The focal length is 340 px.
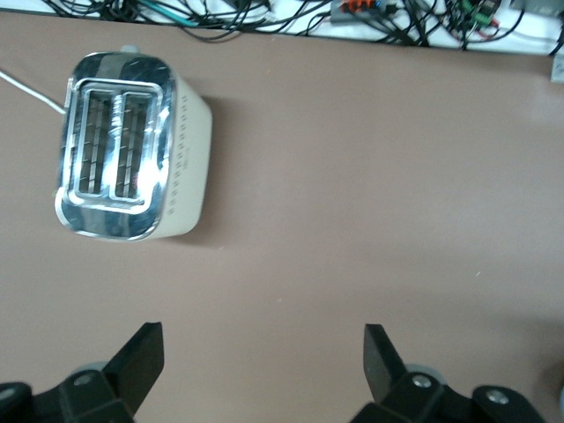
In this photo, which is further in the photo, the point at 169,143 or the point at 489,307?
the point at 489,307

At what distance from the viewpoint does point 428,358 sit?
1.931 feet

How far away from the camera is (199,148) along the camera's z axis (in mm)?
549

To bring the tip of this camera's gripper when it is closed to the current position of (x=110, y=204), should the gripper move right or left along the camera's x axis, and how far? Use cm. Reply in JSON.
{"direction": "left", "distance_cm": 22.2}

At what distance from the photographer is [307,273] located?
606 mm

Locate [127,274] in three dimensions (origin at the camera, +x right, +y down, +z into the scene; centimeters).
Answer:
(-29.5, 11.1, 63.6)

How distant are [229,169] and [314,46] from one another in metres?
0.27

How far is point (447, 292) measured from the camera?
58.6 centimetres

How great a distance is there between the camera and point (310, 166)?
60.6cm

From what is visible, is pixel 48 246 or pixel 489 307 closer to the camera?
pixel 489 307

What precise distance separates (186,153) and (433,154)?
0.41m

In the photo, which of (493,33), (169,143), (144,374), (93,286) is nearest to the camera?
(144,374)

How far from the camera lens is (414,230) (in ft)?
1.94

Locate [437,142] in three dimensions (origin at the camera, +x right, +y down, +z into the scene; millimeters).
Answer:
(264, -126, 587)

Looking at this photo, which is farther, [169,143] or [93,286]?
[93,286]

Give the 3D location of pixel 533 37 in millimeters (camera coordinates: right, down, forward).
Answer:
(418, -299, 571)

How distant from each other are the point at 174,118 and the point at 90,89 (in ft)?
0.41

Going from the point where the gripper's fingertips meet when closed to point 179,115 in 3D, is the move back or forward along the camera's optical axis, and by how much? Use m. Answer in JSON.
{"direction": "forward", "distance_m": 0.298}

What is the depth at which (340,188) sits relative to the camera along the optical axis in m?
0.60

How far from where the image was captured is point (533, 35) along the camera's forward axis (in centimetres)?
57.0

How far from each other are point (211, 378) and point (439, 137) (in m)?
0.59

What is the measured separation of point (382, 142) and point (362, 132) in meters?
0.04

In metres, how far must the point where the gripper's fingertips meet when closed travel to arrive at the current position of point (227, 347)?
0.50

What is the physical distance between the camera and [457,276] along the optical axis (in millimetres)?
584

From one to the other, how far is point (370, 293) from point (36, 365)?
0.65 metres

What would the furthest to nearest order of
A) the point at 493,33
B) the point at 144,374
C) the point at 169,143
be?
the point at 493,33
the point at 169,143
the point at 144,374

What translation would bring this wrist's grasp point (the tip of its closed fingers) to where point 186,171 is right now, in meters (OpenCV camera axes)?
(-0.136, -0.127, 0.342)
